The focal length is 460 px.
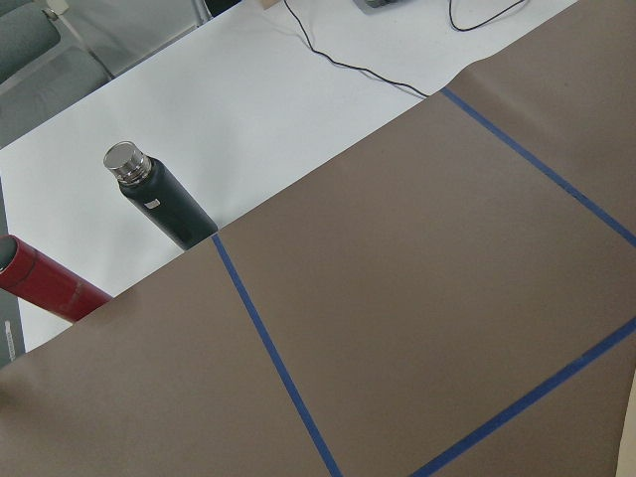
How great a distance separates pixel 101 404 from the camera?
0.58 meters

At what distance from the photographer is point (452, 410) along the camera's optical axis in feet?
1.53

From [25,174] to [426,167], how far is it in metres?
0.90

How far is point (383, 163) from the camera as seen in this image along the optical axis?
0.65 meters

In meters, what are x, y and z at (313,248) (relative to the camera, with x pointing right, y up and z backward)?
(-0.007, -0.010, -0.609)

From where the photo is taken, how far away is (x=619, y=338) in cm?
45.9

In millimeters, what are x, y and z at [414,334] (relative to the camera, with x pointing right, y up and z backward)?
(108, -104, -517)

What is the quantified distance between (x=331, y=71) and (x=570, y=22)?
43.0 cm

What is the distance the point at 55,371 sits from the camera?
0.62 meters

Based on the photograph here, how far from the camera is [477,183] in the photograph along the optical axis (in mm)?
591

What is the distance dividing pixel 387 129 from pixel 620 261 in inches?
13.50

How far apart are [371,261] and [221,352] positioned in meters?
0.22

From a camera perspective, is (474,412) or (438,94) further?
(438,94)

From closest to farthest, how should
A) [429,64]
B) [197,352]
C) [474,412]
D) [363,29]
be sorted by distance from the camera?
[474,412], [197,352], [429,64], [363,29]

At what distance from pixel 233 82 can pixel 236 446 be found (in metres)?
0.76

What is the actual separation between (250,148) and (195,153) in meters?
0.12

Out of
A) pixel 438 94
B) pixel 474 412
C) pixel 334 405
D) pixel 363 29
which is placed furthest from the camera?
pixel 363 29

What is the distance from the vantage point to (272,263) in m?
0.61

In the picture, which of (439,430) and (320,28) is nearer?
(439,430)

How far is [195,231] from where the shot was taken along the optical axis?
0.73 metres

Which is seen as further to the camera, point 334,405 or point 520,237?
point 520,237

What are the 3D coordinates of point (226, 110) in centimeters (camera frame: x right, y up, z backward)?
(-19.2, 27.1, -96.2)

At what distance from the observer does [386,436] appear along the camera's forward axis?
47.2cm
